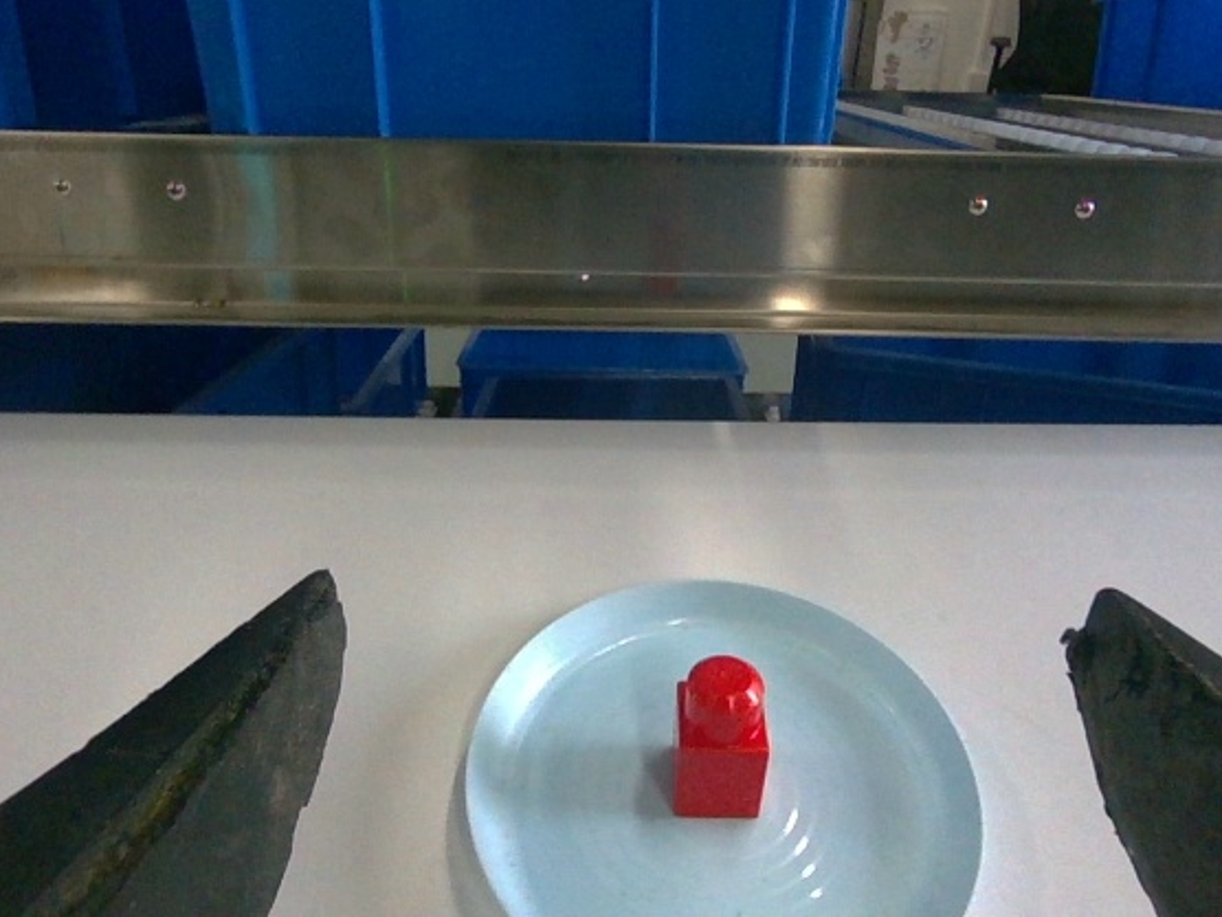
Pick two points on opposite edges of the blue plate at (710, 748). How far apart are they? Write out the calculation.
Real size ≈ 18.2 cm
Edge pixels: (469, 748), (965, 748)
Size in pixels = 965 − 469 = 496 px
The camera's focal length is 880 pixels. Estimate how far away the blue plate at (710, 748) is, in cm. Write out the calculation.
Distance = focal length × real size ÷ size in pixels = 880 × 18.2 ÷ 496 = 32.3 cm
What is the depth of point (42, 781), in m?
0.066
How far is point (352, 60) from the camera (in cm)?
42.1
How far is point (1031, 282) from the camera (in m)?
0.466
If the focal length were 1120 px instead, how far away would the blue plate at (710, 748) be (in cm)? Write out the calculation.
Distance = focal length × real size ÷ size in pixels = 1120 × 18.2 ÷ 496 = 41.1 cm
